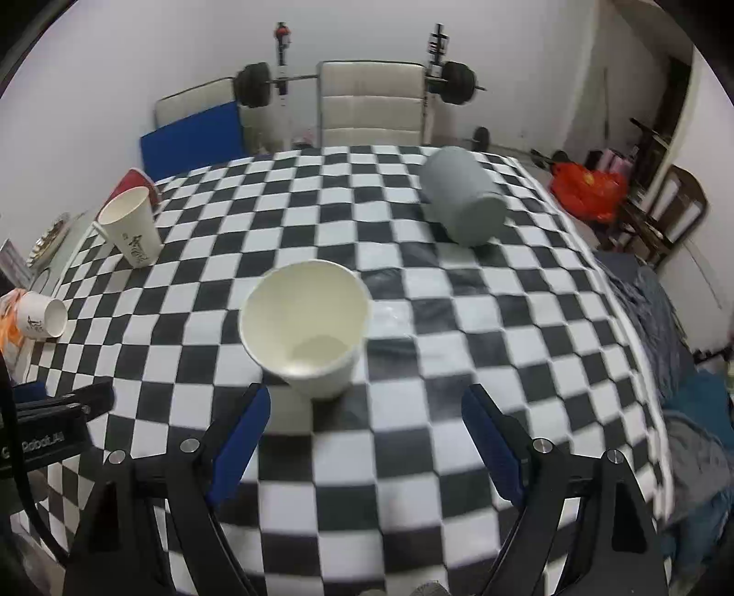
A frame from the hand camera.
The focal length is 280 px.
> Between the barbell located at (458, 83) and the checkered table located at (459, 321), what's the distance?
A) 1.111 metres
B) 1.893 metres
B
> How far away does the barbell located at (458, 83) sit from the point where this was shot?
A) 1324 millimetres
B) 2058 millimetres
A
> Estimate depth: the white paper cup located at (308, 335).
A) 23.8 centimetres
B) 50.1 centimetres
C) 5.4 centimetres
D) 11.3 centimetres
A
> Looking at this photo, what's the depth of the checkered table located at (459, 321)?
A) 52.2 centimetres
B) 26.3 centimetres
B
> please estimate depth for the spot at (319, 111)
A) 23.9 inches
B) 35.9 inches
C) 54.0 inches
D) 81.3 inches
B
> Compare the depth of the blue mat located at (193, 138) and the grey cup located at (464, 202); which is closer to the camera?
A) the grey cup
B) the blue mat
A
